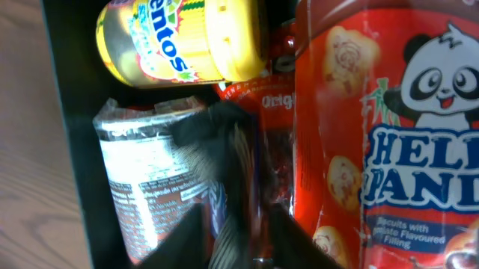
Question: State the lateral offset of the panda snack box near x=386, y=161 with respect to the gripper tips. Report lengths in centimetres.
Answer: Looks like 4.9 cm to the right.

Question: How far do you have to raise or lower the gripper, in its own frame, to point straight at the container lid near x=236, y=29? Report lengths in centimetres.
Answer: It's 6.8 cm up.

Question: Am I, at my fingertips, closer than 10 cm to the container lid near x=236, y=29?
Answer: Yes

